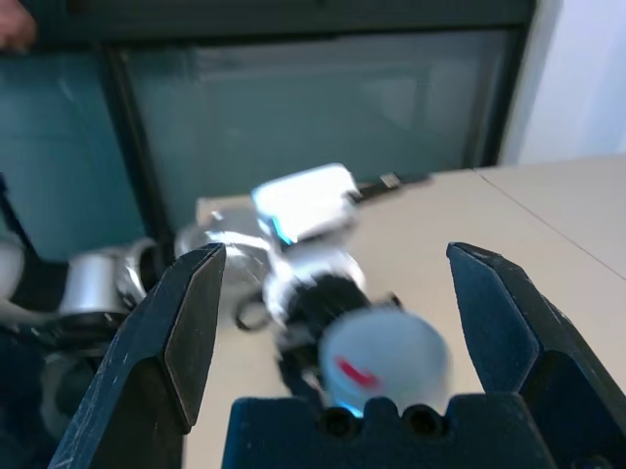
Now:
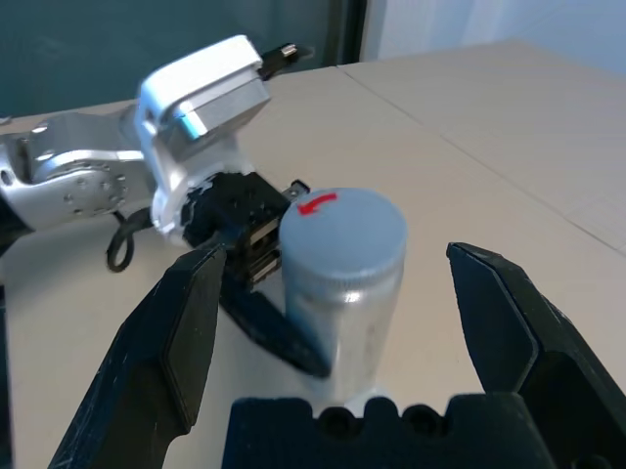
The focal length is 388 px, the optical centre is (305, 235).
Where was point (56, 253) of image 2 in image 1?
hidden
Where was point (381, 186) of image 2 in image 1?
hidden
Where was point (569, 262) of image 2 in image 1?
out of view
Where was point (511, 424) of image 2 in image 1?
on the gripper
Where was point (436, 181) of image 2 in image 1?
[566, 299]
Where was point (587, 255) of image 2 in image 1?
out of view
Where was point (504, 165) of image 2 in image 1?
out of view
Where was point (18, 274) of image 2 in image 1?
hidden
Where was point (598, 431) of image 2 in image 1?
on the gripper
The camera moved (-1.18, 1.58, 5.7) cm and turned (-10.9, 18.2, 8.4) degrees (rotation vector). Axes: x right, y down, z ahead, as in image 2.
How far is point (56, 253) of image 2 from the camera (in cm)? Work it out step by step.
Match in image 1: hidden, so can't triangulate
Estimated depth ≈ 41.9 cm
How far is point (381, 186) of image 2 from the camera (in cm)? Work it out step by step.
Match in image 1: hidden, so can't triangulate
Estimated depth ≈ 53.1 cm
